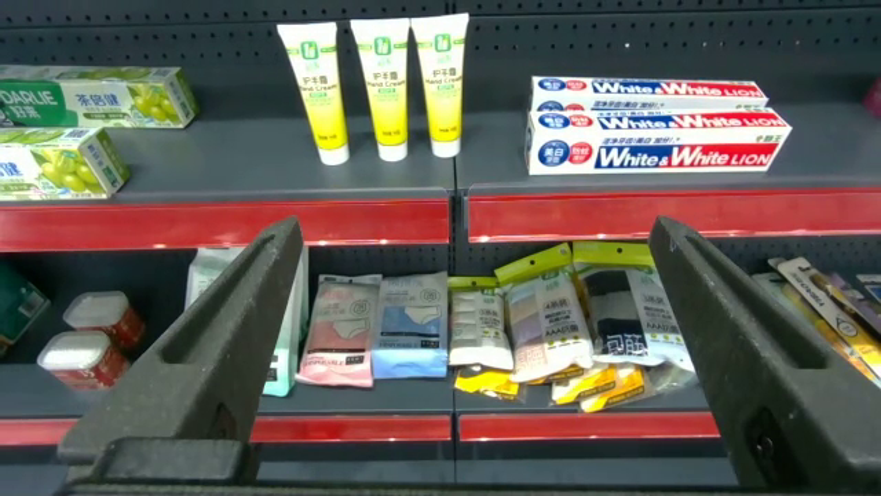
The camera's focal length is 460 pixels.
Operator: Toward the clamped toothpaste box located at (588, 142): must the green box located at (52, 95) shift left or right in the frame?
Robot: Right.
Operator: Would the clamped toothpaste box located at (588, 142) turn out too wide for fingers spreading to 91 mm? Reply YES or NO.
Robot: NO.
